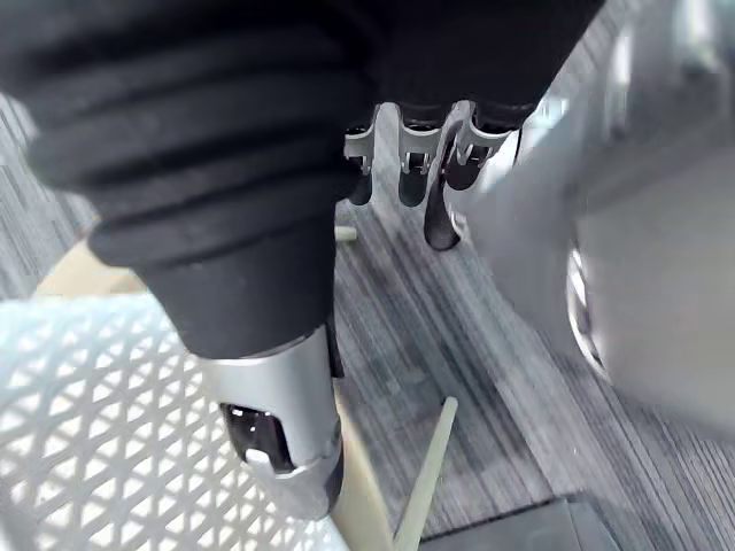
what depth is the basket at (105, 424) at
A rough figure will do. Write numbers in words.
sixteen centimetres
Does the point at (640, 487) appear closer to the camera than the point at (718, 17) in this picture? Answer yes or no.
no
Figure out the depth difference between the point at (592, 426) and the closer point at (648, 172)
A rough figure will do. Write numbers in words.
forty-four centimetres
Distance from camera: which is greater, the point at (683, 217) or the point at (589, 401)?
the point at (589, 401)
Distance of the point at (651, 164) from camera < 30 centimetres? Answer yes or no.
yes
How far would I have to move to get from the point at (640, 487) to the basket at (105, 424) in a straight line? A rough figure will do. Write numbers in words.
seventy-three centimetres
